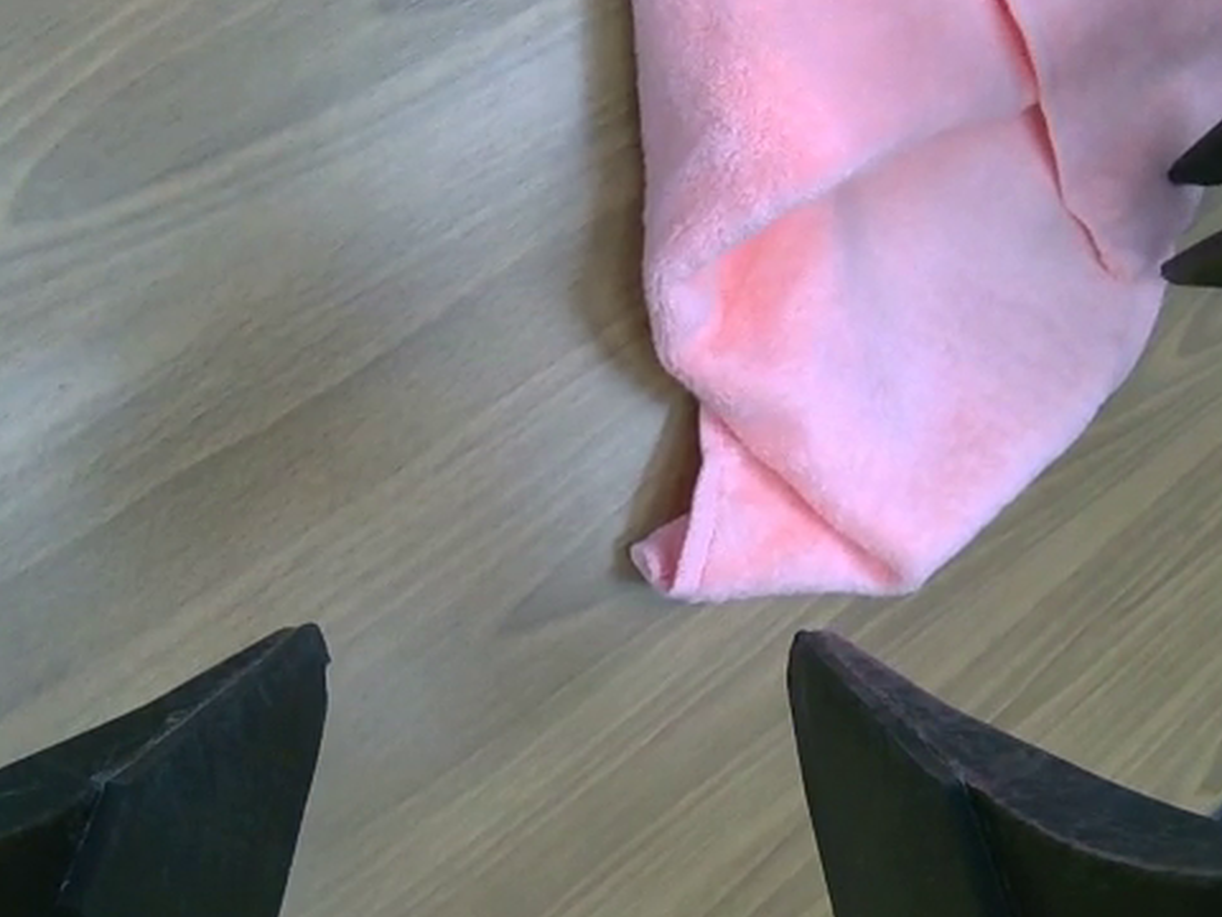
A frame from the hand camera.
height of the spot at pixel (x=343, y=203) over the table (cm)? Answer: Its height is 0.0 cm.
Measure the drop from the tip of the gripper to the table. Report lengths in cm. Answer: The drop is 11.7 cm.
